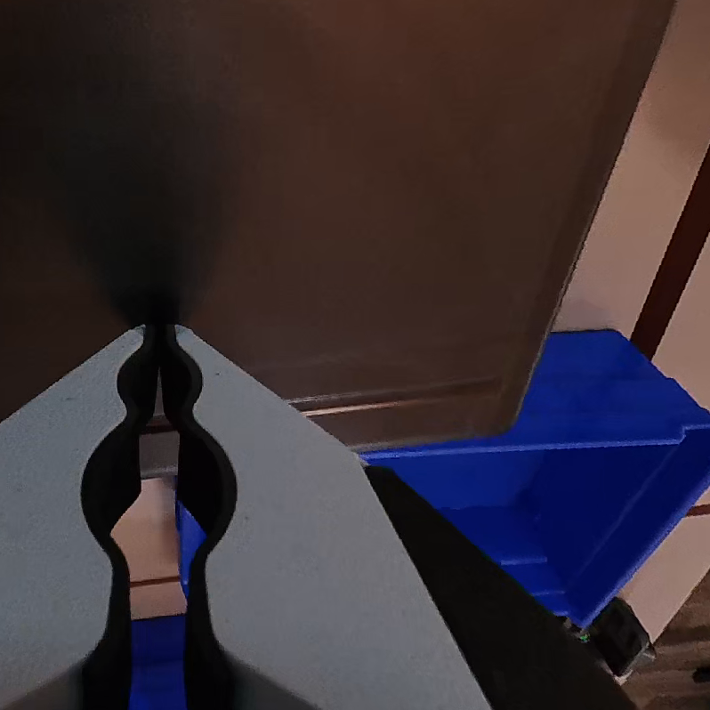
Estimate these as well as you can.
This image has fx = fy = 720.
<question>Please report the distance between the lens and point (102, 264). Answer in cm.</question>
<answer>About 13.5 centimetres</answer>
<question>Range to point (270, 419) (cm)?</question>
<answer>About 10.3 centimetres</answer>
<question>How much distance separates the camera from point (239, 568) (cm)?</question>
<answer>About 7.8 centimetres</answer>
